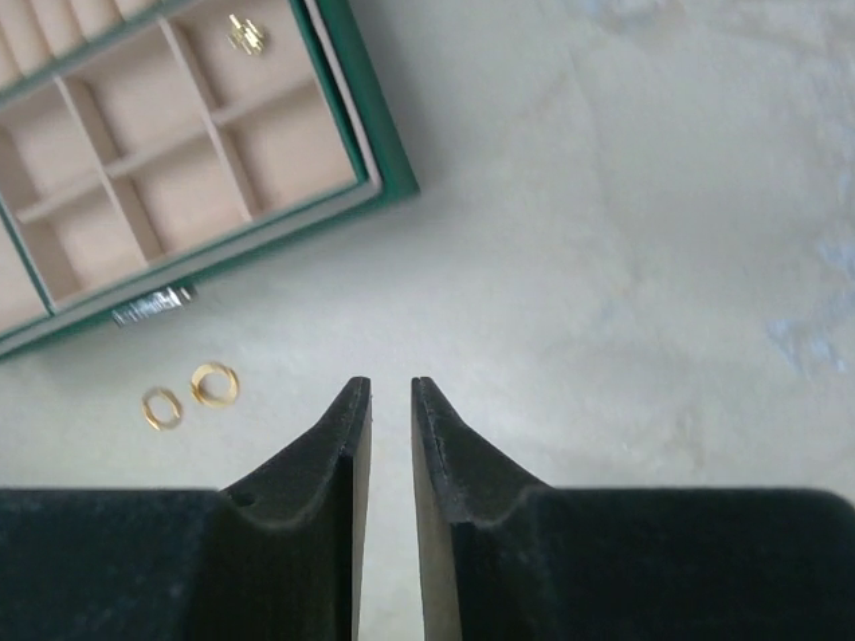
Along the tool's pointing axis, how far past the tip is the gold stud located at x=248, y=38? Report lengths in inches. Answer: It's 5.5 inches.
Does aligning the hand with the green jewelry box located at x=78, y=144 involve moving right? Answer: nope
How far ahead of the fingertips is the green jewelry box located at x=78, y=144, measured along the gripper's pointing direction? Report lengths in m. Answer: Approx. 0.128 meters.
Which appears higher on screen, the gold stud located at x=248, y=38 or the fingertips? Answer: In the camera image, the gold stud located at x=248, y=38 appears higher than the fingertips.
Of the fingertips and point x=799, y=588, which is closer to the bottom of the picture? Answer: Point x=799, y=588 is nearer the bottom of the picture than the fingertips.
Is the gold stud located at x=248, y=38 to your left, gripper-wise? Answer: yep
